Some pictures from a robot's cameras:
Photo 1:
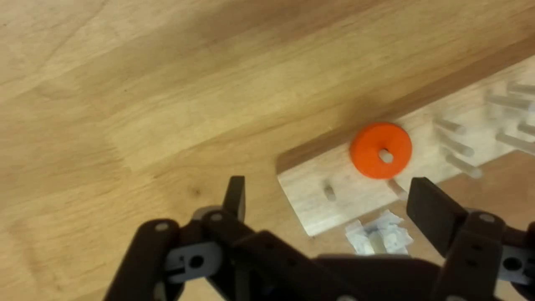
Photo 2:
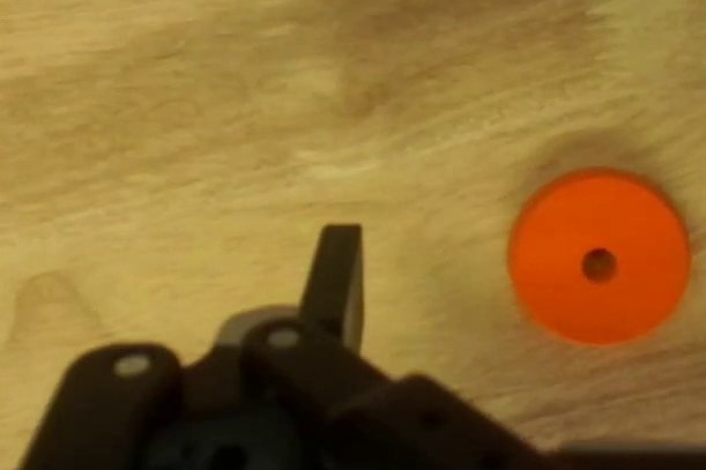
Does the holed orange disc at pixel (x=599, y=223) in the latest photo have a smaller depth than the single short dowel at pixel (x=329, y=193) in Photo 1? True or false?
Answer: True
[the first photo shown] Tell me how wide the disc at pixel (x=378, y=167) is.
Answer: 3.7 cm
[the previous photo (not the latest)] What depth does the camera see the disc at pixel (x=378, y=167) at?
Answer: 19.5 cm
